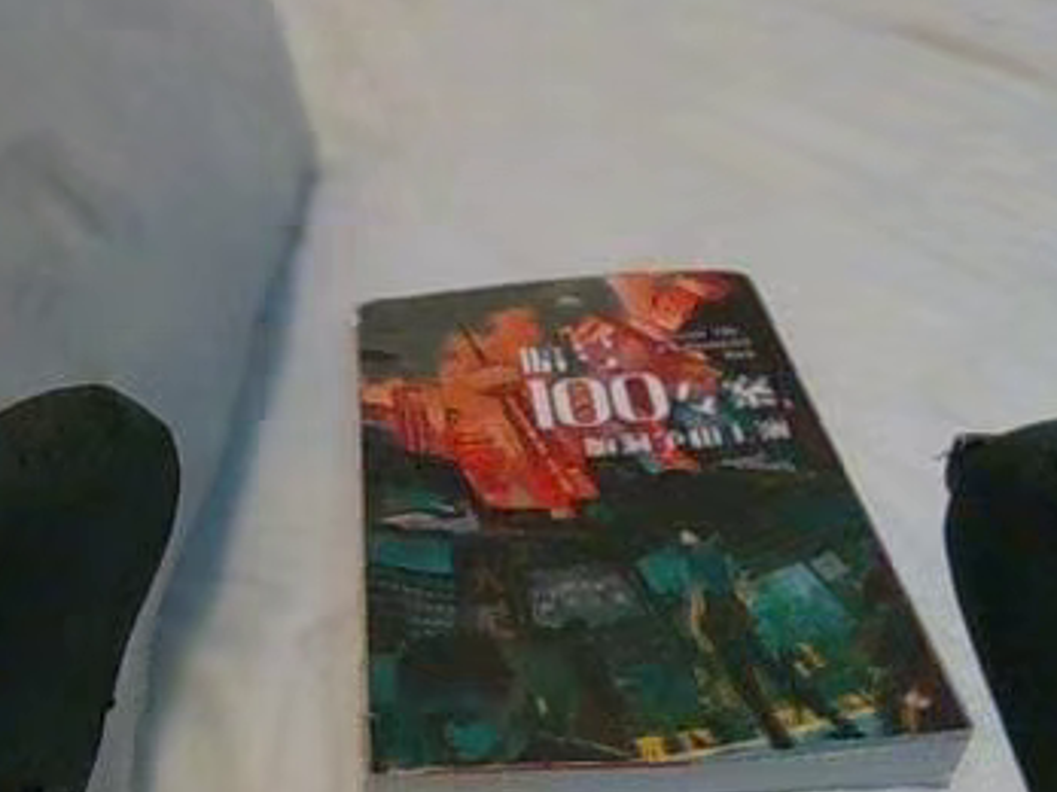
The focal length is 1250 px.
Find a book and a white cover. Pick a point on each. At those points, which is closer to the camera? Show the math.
Book: at (632, 586), depth ≈ 33.6 cm
White cover: at (1040, 141), depth ≈ 58.2 cm
Depths: 33.6 < 58.2
Closer to the camera: book
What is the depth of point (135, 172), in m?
0.290
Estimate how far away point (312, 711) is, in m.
0.316
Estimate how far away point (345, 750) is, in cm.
30.7
